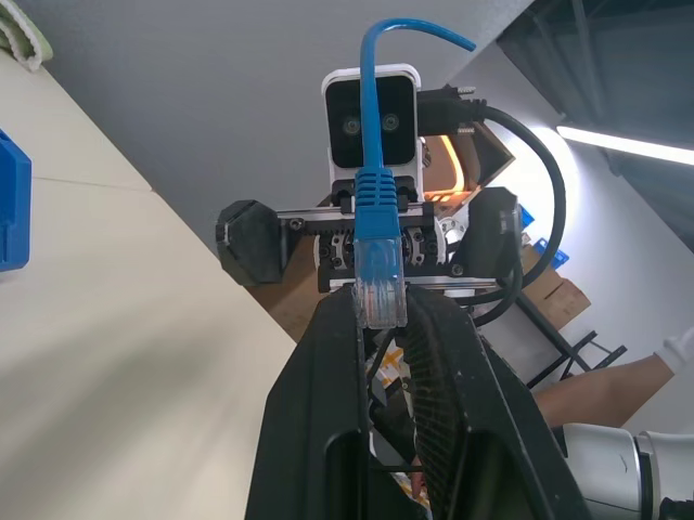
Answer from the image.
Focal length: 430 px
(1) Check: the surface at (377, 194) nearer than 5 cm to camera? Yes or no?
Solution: no
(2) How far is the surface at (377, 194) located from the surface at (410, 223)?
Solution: Roughly 0.081 m.
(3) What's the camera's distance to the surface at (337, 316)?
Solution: 0.082 m or so.
